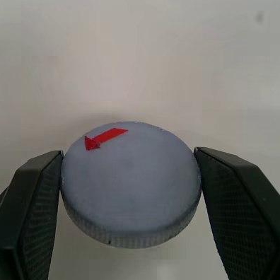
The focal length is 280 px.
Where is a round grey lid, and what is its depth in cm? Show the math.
Position in the image: (131, 183)
Edges: (62, 185), (200, 185)
Apparent size = 200 - 62 = 138 px
Physical size ≈ 4.5 cm
Depth = focal length · physical size / apparent size = 280 · 4.5 / 138 = 9.1 cm
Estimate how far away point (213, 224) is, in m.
0.086
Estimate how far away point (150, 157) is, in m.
0.093
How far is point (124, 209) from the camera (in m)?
0.080
